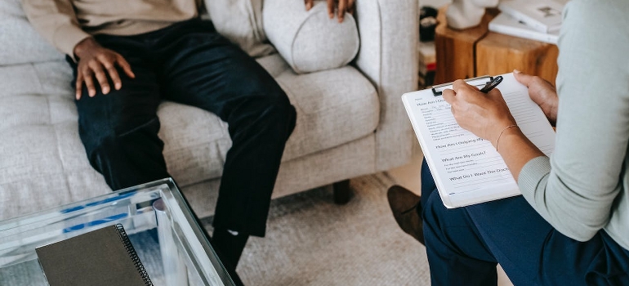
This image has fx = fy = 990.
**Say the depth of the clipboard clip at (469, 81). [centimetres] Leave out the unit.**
190.4

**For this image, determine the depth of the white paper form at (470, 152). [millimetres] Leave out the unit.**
1770

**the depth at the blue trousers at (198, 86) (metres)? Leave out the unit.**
2.323

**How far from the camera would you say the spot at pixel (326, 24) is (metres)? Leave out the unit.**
2.403

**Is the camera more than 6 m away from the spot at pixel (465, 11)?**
no

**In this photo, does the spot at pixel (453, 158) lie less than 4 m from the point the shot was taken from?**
yes

